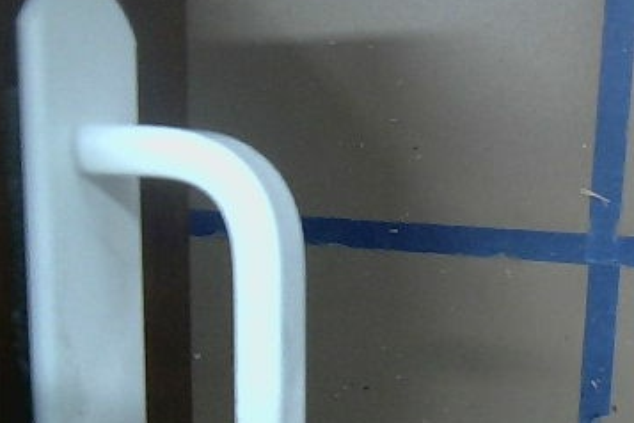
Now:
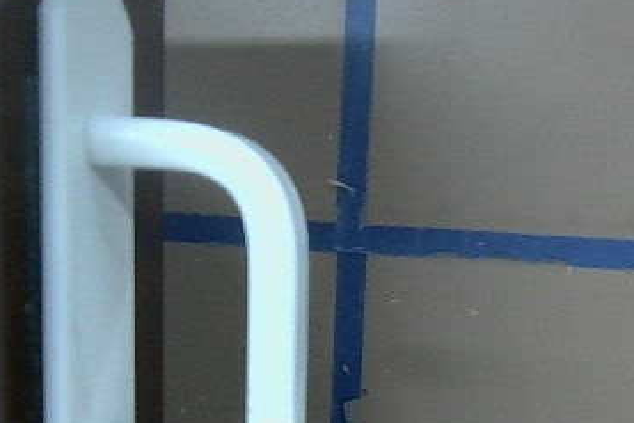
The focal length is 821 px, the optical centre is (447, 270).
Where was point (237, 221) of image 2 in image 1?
[484, 231]
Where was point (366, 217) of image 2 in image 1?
[621, 228]
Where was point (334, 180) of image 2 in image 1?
[588, 190]
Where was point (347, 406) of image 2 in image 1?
[595, 422]
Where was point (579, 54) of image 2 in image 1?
out of view
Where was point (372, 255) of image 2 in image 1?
[626, 267]
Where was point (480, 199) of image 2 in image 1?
out of view
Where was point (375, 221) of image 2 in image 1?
[630, 232]
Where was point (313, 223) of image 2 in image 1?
[563, 233]
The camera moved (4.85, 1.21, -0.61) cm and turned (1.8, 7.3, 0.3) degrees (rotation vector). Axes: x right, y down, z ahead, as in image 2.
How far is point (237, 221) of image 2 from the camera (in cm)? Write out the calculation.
In image 1: (484, 231)
Lens distortion: small
With the camera's turn undone = (484, 231) rotated by (-1.8, -7.3, -0.3) degrees = (379, 257)
Parallax in x = 379 - 237 = 142 px
Pixels from centre = 379 - 447 = -68 px
Depth = (focal length × move right - pixels from centre × move ahead) / parallax = (821 × 4.85 - (-68) × (-0.61)) / 142 = (3981.85 - 41.48) / 142 = 3940.37 / 142 = 27.7 cm
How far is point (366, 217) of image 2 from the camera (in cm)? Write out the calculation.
In image 1: (621, 228)
Lens distortion: small
With the camera's turn undone = (621, 228) rotated by (-1.8, -7.3, -0.3) degrees = (514, 254)
Parallax in x = 514 - 366 = 148 px
Pixels from centre = 514 - 447 = 67 px
Depth = (focal length × move right - pixels from centre × move ahead) / parallax = (821 × 4.85 - 67 × (-0.61)) / 148 = (3981.85 - (-40.87)) / 148 = 4022.72 / 148 = 27.2 cm
